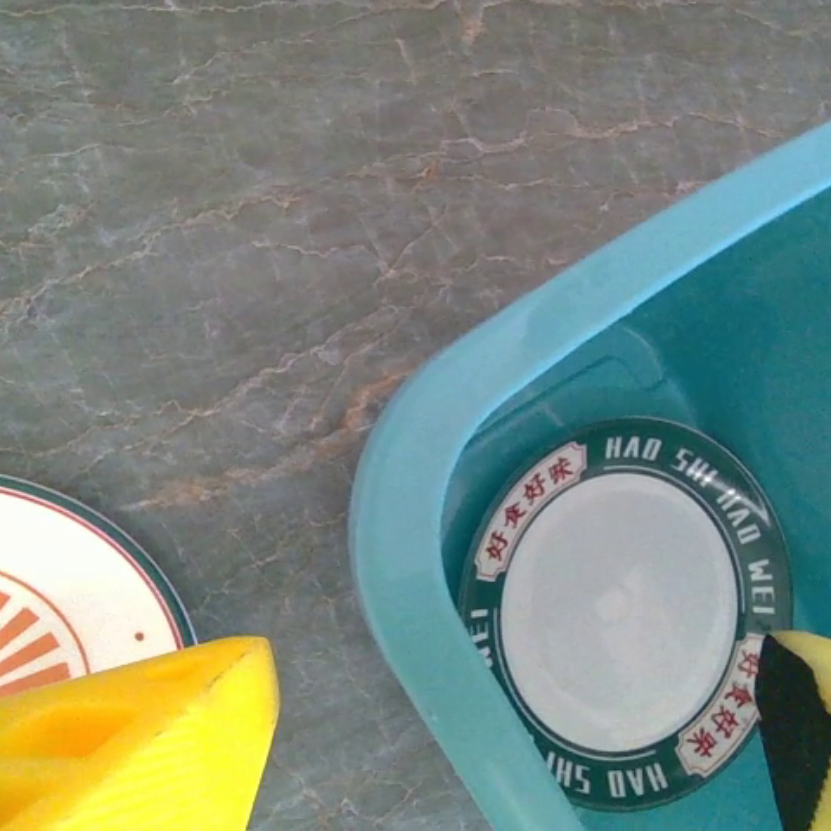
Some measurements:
1. When adding a border on one side to centre the plate near (622, 592), which side gets the border, right or left? Format: JSON
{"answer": "right"}
2. If the robot was trying to centre the plate near (622, 592), did its aim overshoot to the right? Format: JSON
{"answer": "no"}
